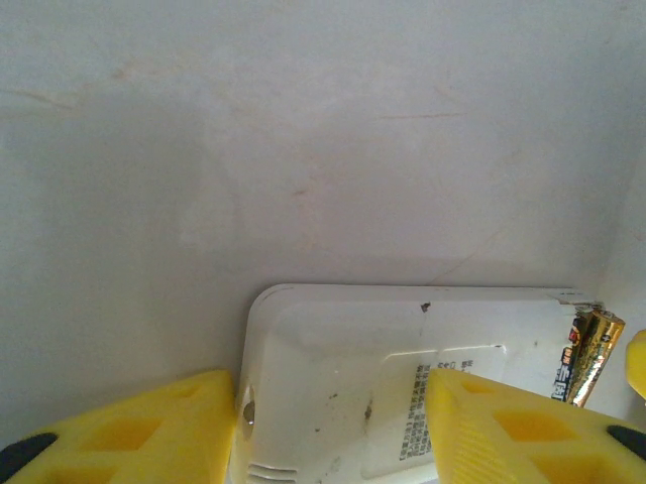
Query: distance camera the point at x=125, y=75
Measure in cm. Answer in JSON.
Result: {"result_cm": 7.1}
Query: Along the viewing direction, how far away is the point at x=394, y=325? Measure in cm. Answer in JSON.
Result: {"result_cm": 8.9}
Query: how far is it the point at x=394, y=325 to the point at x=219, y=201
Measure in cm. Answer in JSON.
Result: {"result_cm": 4.7}
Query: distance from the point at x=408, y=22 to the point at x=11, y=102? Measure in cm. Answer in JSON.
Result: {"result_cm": 8.2}
